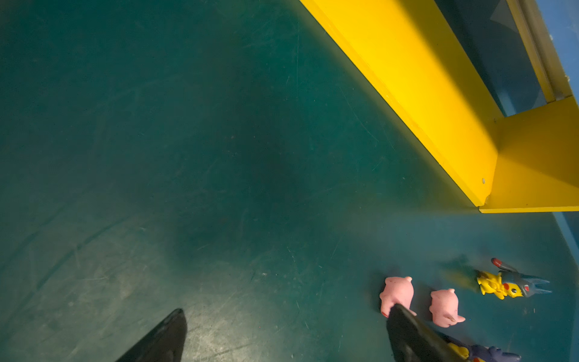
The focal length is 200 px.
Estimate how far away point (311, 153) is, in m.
0.21
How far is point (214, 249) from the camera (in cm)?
16.5
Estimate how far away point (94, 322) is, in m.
0.13
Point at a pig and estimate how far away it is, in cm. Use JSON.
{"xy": [397, 293], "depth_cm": 22.6}
